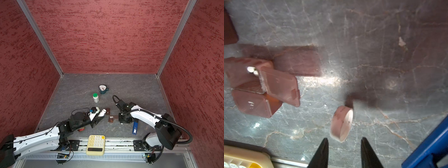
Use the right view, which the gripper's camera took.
| the spot at pixel x=338, y=29 depth from viewpoint | 88 mm |
| the spot at pixel x=432, y=21 z distance from camera | 71 mm |
| est. distance the spot at pixel x=338, y=29 to the spot at pixel x=375, y=96 | 69 mm |
| 3D distance between the white cap seen at x=342, y=123 and the spot at pixel x=434, y=28 | 101 mm |
